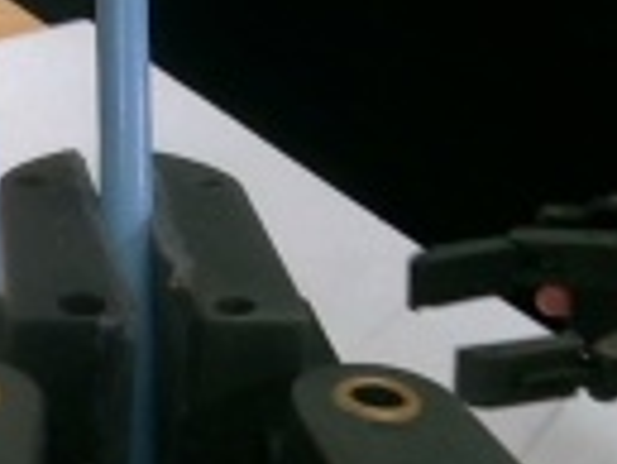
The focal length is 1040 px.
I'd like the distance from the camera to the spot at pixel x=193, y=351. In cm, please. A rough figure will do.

Roughly 9 centimetres from the viewpoint.

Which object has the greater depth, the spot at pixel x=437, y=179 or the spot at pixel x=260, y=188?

The spot at pixel x=437, y=179, it's more distant.

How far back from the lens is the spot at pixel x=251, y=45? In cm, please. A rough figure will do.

Its depth is about 136 centimetres.

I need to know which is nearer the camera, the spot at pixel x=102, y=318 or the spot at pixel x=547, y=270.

The spot at pixel x=102, y=318 is nearer the lens.

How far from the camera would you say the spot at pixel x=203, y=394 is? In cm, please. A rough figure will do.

Depth: 9 centimetres.

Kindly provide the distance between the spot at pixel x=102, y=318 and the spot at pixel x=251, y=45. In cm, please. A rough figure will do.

Around 130 centimetres, point to point.

